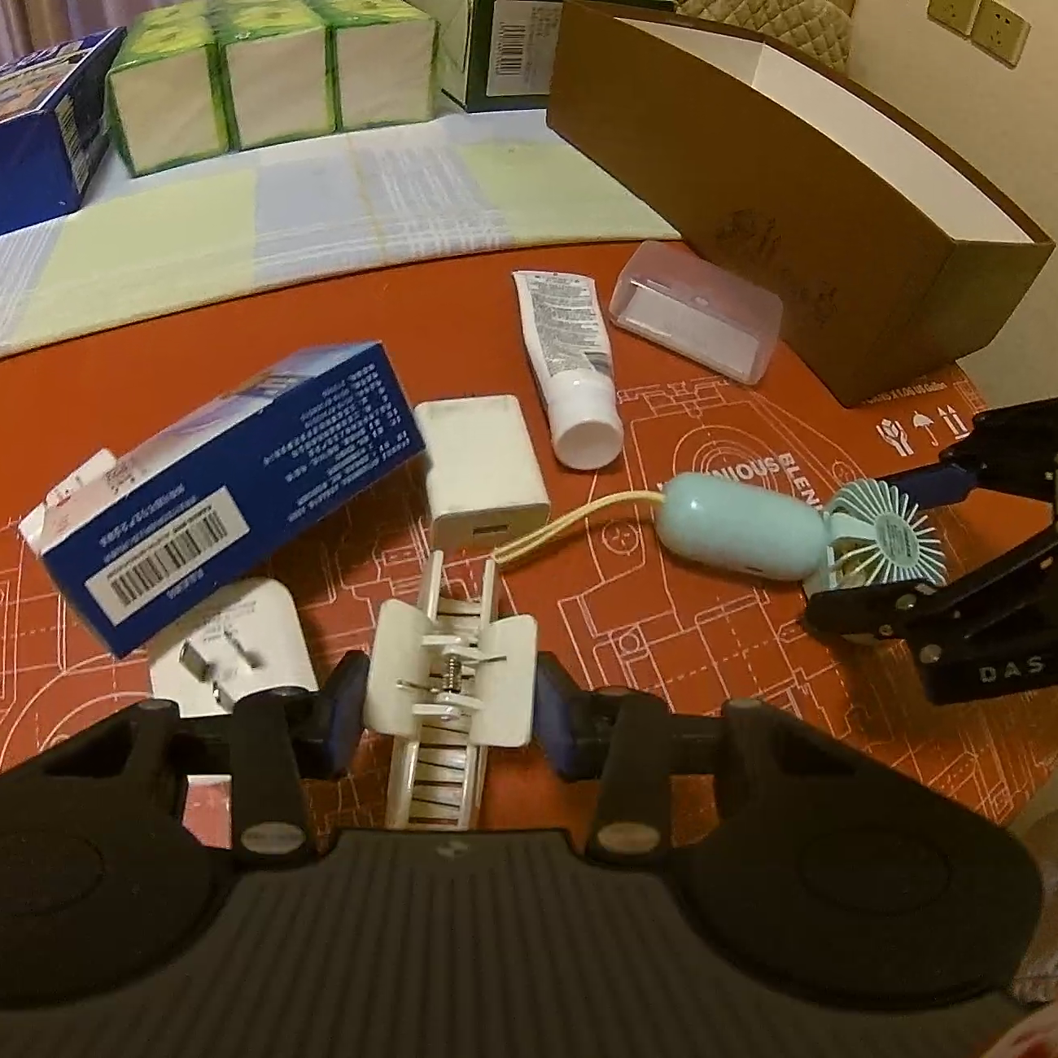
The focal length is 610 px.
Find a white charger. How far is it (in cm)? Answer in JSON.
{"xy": [483, 471], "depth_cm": 20.6}
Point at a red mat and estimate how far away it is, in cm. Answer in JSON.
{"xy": [60, 407], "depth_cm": 24.6}
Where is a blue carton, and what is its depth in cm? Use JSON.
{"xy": [240, 481], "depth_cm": 16.1}
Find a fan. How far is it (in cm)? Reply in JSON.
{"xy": [736, 524], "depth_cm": 19.8}
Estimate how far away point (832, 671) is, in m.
0.20
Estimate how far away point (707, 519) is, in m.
0.20
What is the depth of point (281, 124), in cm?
37.2
